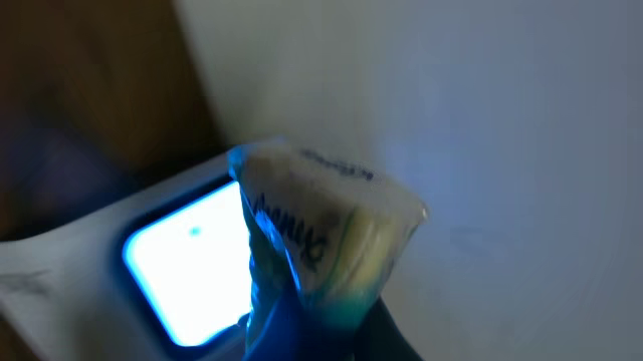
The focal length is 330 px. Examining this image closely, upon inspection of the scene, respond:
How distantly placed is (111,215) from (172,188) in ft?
0.08

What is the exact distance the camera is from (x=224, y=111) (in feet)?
0.77

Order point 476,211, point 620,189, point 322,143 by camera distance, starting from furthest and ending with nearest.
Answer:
1. point 322,143
2. point 476,211
3. point 620,189

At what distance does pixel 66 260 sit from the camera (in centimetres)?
11.0

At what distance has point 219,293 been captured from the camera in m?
0.14

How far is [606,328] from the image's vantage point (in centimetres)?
16.2

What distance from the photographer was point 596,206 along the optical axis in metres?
0.14

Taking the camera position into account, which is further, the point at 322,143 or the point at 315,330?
the point at 322,143

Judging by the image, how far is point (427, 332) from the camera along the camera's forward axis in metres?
0.22

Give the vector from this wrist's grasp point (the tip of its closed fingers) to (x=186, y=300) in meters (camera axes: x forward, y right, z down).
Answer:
(0.043, -0.056, 0.017)

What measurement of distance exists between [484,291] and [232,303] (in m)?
0.14

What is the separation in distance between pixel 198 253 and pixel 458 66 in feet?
0.47

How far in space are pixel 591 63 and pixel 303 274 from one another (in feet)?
0.45

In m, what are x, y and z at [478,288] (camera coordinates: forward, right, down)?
(0.188, 0.093, 0.064)

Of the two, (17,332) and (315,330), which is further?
(17,332)

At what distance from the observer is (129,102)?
187 mm

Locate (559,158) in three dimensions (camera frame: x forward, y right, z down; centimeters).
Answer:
(14.2, 10.5, -0.9)

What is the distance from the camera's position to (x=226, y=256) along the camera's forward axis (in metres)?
0.14

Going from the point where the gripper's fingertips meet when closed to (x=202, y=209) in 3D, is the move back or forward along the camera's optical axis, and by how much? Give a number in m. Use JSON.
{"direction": "forward", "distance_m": 0.041}

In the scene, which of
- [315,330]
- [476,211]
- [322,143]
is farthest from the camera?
[322,143]

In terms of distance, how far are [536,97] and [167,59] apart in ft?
0.68

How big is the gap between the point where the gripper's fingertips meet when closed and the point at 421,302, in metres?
0.14

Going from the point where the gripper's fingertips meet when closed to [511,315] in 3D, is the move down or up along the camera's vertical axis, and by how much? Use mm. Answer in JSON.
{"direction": "down", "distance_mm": 43}

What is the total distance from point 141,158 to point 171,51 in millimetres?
73

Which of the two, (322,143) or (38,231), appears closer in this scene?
(38,231)

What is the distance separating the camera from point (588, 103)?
5.08 inches

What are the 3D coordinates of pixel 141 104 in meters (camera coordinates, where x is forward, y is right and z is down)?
(0.193, -0.105, -0.044)
